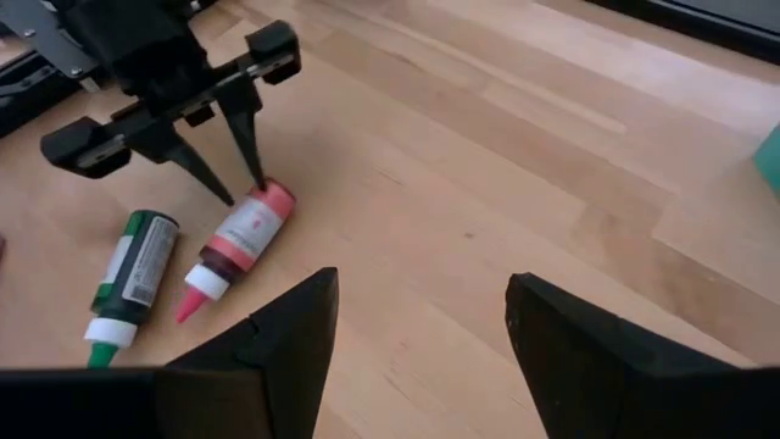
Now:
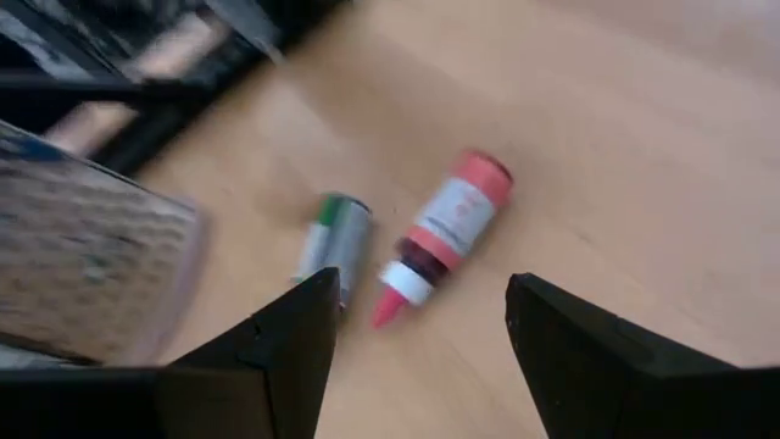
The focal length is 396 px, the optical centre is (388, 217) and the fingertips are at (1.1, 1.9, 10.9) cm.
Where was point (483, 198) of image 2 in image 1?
[272, 213]
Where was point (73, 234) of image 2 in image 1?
out of view
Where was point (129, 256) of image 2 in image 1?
out of view
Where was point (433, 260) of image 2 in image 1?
[230, 263]
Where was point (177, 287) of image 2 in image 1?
out of view
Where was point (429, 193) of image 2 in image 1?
[229, 210]
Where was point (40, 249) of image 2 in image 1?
out of view
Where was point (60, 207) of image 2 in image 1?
out of view
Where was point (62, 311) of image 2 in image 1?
out of view
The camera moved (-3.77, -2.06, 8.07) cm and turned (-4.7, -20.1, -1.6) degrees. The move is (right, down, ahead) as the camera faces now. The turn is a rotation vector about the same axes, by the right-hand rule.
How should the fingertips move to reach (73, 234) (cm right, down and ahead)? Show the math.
Match in image 1: out of view, so can't triangulate
Depth ~ 25.7 cm
Right of the camera ~ -20.7 cm
Down from the camera ~ 1.1 cm
From the fingertips = (right, down, depth) - fingertips = (-20.7, 1.1, 25.7) - (1.1, 1.9, 10.9) = (-21.8, -0.8, 14.8) cm
Between the fingers? no
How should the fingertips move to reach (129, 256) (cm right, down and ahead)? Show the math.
Match in image 1: out of view, so can't triangulate
Depth ~ 28.3 cm
Right of the camera ~ -18.7 cm
Down from the camera ~ 2.8 cm
From the fingertips = (right, down, depth) - fingertips = (-18.7, 2.8, 28.3) - (1.1, 1.9, 10.9) = (-19.8, 0.9, 17.4) cm
Between the fingers? no
